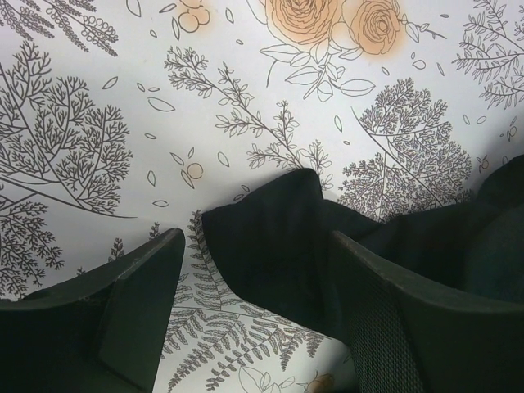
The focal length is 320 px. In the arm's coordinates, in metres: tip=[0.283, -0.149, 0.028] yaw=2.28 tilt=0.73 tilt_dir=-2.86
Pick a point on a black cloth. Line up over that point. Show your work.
Black cloth: pixel (266, 239)
Going straight down, the gripper lands at: (246, 232)
Error right in the picture ≈ 0.010 m
Error up in the picture ≈ -0.004 m
Picture right, in the arm's axes = (cos(yaw), sin(yaw)) = (cos(2.28), sin(2.28)) = (-0.651, 0.759)
Picture up, in the arm's axes = (-sin(yaw), cos(yaw)) = (-0.759, -0.651)
Move = error right · picture right + error up · picture up = 0.010 · (-0.651, 0.759) + (-0.004) · (-0.759, -0.651) = (-0.003, 0.010) m
Target = tip + move = (0.283, -0.149) + (-0.003, 0.010) = (0.280, -0.139) m
Distance to move = √((-0.003)² + 0.010²) = 0.010 m
Lined up to begin with (within 0.02 m)? 0.010 < 0.02, so yes
